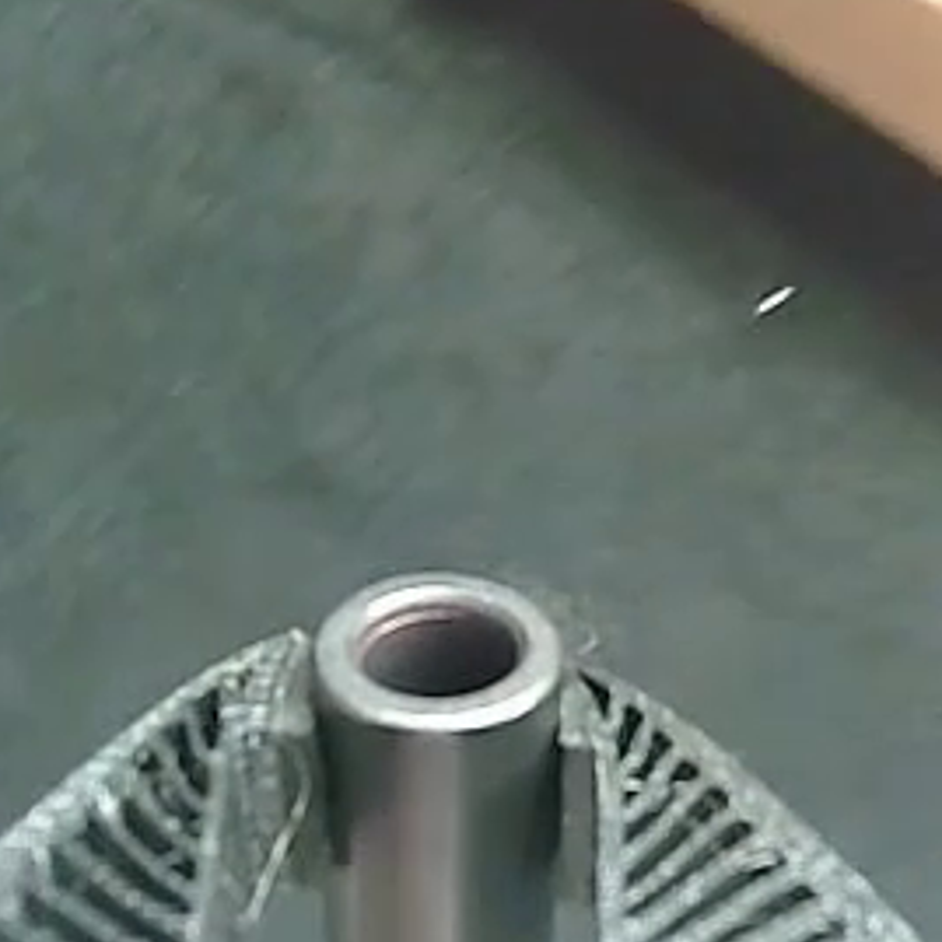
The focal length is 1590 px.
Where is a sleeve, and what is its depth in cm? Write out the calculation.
Pixel: (439, 859)
Endpoints: (327, 822), (558, 822)
Size in the image = 558 - 327 = 231 px
True size ≈ 1.8 cm
Depth = focal length · true size / size in the image = 1590 · 1.8 / 231 = 12.4 cm
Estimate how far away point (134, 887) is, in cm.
10.1
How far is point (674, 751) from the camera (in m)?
0.117
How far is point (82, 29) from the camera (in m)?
0.275
